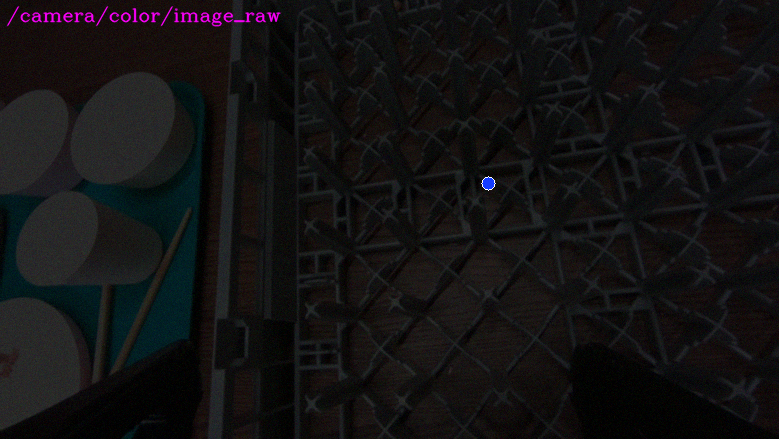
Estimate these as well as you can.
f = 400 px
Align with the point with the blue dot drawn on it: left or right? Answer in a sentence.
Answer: In the photo, the point with the blue dot drawn on it is found to the right of the gripper.
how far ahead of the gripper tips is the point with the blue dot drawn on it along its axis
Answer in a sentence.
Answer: The approach-axis offset between the TCP and the point with the blue dot drawn on it is 224 mm.
